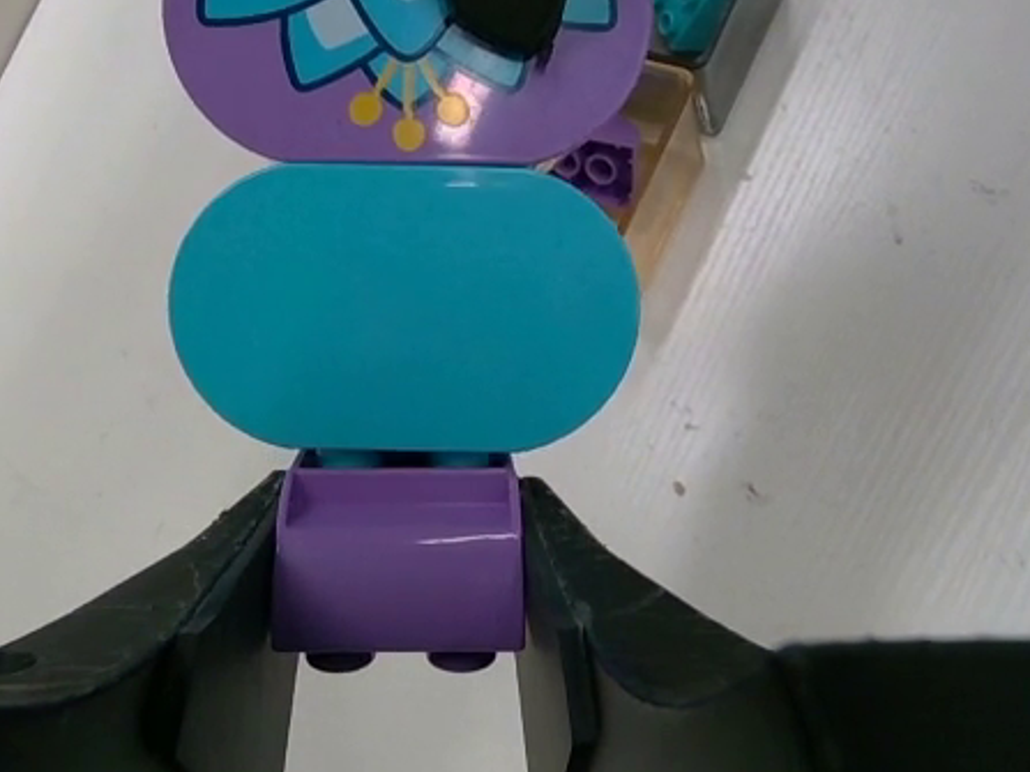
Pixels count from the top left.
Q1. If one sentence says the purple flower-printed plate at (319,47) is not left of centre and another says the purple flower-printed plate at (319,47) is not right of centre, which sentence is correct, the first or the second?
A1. the second

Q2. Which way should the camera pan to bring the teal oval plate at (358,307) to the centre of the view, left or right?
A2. left

